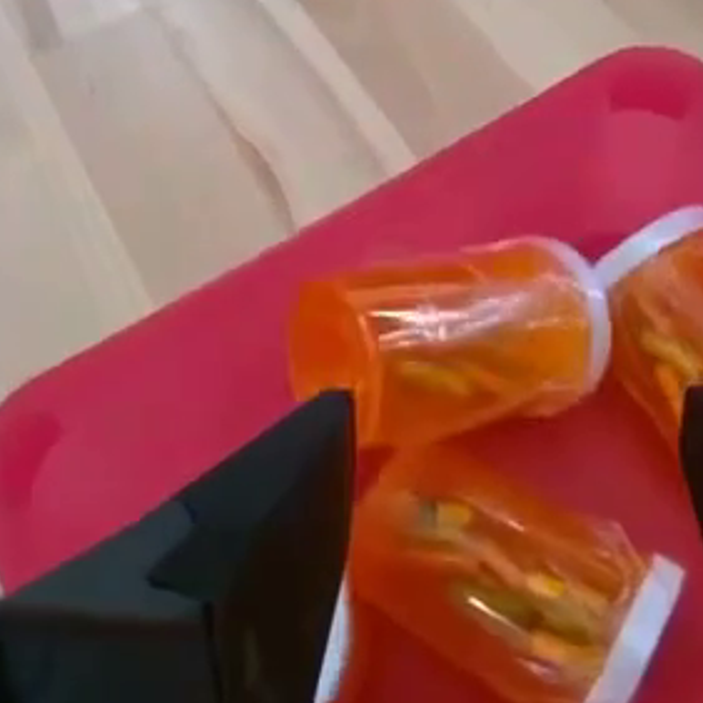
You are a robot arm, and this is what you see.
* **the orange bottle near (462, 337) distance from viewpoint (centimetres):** 17.9
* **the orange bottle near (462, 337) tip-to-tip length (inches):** 2.9
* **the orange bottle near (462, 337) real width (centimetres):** 4.1
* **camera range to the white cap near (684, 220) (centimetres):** 20.5
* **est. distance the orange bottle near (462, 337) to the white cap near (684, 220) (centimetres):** 6.8
